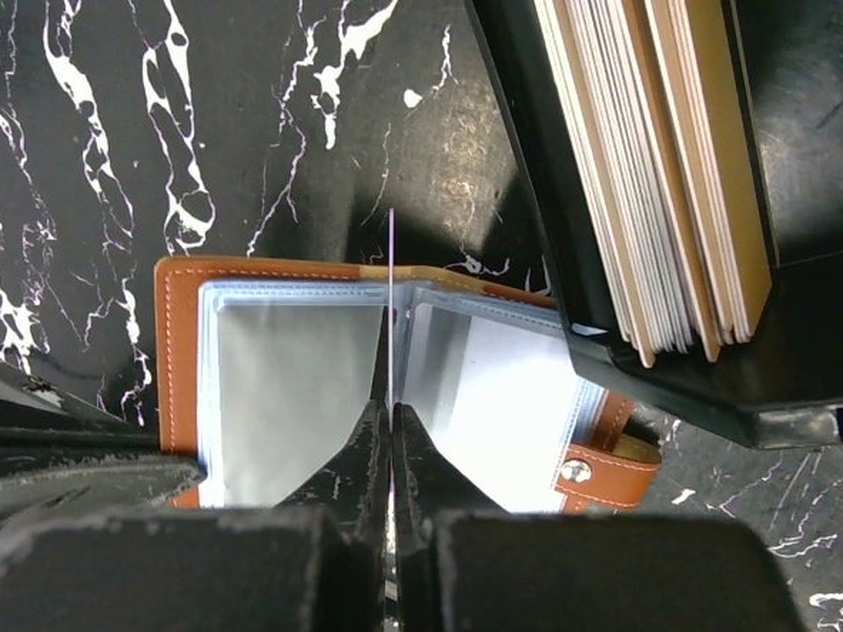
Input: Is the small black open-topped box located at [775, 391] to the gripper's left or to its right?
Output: right
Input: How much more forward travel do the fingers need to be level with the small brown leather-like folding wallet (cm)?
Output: 2.7
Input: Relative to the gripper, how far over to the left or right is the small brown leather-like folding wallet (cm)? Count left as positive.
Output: 3.6
